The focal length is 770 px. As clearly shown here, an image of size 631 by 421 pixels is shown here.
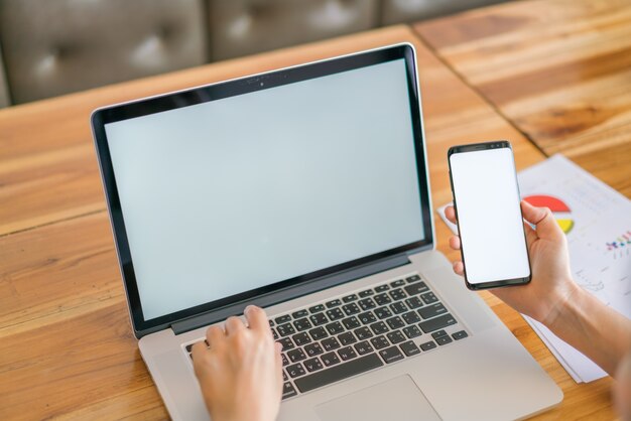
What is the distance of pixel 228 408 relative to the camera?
0.82 m

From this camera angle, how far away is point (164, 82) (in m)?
1.36

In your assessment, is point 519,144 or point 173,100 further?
point 519,144

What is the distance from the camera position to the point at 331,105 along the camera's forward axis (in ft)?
3.26

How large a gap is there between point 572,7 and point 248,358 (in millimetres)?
1124

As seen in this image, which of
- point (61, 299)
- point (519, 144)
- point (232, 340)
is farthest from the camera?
point (519, 144)

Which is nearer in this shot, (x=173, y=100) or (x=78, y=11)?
(x=173, y=100)

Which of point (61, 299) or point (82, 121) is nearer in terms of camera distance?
point (61, 299)

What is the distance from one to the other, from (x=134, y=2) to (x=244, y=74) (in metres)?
0.51

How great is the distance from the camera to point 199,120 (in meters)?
0.94

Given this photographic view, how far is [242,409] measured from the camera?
0.82 m

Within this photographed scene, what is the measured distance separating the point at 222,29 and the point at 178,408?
1.23 meters

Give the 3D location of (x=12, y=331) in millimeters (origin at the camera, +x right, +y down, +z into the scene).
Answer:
(-383, 154, 979)

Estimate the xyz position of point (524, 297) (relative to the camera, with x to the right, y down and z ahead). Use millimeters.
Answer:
(263, 110, 975)

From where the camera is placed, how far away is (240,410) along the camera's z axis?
815 mm

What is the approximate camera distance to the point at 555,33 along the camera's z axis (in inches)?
59.9

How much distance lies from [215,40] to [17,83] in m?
0.48

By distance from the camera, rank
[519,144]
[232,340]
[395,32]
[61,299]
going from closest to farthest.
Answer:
[232,340], [61,299], [519,144], [395,32]

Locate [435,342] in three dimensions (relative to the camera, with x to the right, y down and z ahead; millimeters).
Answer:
(149, 164, 956)

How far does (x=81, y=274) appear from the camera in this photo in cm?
106

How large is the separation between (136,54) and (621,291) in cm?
126

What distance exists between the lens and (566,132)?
1308mm

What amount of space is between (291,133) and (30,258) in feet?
1.34
